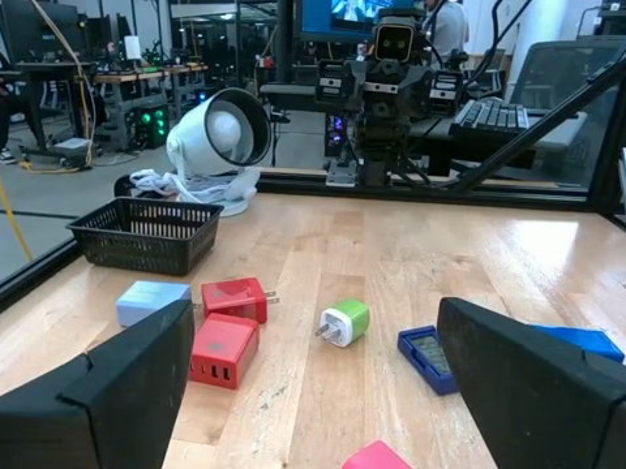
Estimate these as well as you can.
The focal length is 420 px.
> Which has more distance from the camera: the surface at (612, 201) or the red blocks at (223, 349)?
The surface at (612, 201).
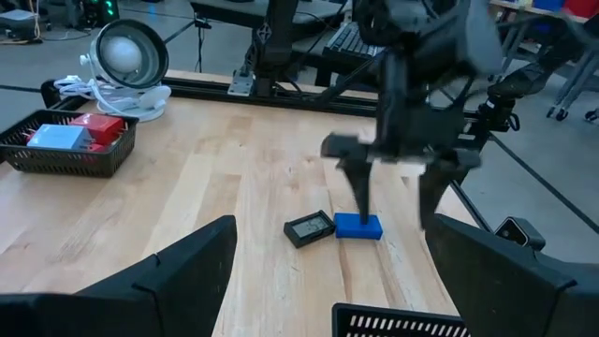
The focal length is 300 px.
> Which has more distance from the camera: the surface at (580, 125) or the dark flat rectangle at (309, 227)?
The surface at (580, 125).
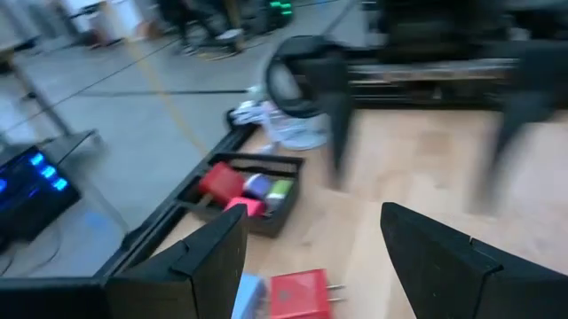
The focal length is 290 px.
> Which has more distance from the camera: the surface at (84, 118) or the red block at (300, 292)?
The surface at (84, 118).
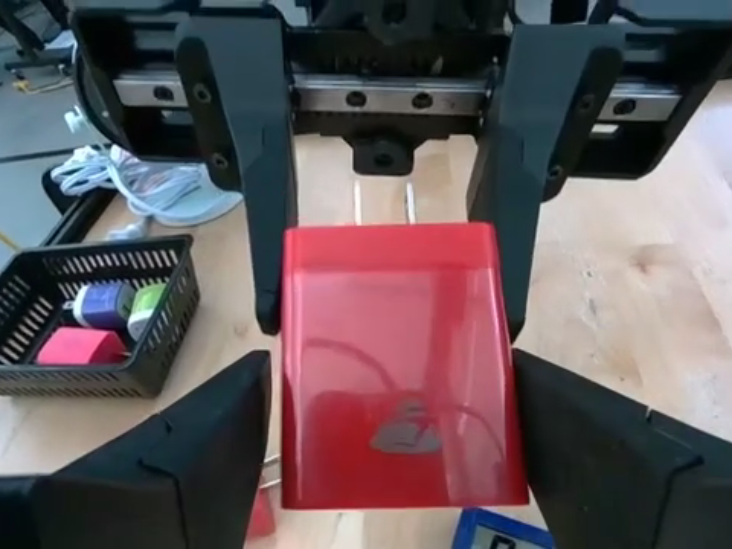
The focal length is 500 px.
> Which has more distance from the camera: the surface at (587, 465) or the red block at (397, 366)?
The red block at (397, 366).
